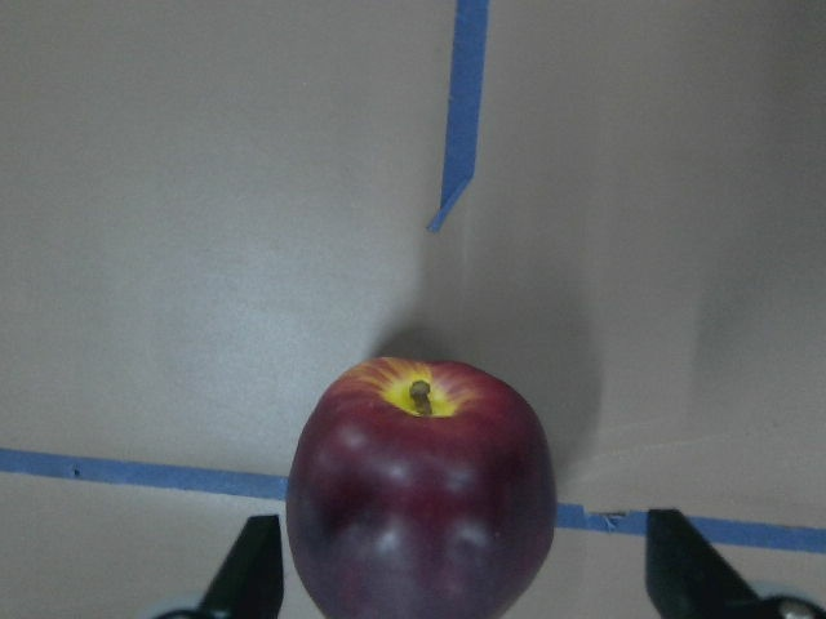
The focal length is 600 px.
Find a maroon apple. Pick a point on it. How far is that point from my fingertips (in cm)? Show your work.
Where the fingertips would meet: at (459, 525), depth ≈ 16.0 cm
Maroon apple: at (422, 493), depth ≈ 14.7 cm
Forward = object depth − fingertip depth = 14.7 − 16.0 = -1.3 cm
Right of the fingertips ≈ -1.0 cm
Down from the fingertips ≈ -1.3 cm
Total distance = √(forward² + right² + down²) = √((-1.3)² + (-1.0)² + (-1.3)²) = 2.1 cm
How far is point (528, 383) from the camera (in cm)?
20.5
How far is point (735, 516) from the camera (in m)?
0.21
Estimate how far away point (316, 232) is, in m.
0.20
